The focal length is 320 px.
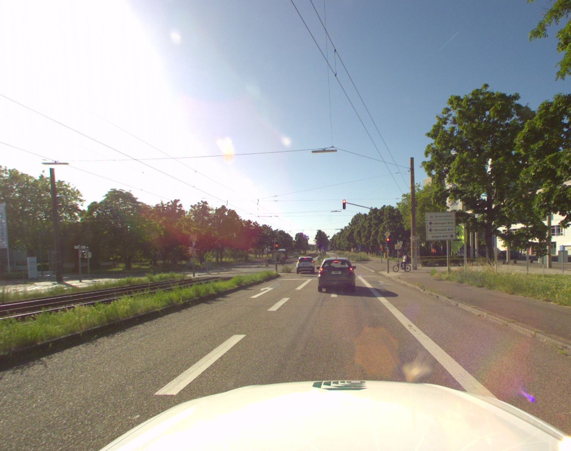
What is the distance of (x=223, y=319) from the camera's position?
823 centimetres

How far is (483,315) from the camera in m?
7.43

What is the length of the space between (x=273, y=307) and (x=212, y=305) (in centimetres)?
217

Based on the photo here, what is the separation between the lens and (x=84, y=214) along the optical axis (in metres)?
65.1

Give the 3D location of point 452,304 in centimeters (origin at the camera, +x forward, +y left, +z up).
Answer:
(932, -527, -243)

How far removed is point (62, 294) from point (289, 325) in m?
13.9

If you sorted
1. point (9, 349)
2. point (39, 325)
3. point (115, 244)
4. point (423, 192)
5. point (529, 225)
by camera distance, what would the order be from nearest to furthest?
point (9, 349), point (39, 325), point (529, 225), point (115, 244), point (423, 192)

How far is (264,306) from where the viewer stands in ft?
33.5

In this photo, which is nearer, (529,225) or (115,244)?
(529,225)

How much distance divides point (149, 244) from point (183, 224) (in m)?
9.92

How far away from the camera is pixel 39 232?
59397mm

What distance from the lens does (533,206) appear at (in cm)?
892

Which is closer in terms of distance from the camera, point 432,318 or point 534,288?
point 432,318

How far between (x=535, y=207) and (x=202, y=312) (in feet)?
34.5

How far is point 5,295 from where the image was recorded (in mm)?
14503

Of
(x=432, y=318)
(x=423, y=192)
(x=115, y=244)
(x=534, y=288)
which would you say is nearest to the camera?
(x=432, y=318)

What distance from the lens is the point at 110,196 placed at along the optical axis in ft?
176

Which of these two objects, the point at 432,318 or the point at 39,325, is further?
the point at 432,318

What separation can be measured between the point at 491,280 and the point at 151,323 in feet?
42.0

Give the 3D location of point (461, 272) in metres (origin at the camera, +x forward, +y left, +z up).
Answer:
(15.74, -9.29, -2.43)

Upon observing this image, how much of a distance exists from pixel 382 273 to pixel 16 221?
55.7 m

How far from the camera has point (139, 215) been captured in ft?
179

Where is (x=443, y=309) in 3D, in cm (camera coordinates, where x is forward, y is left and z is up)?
(842, -448, -235)
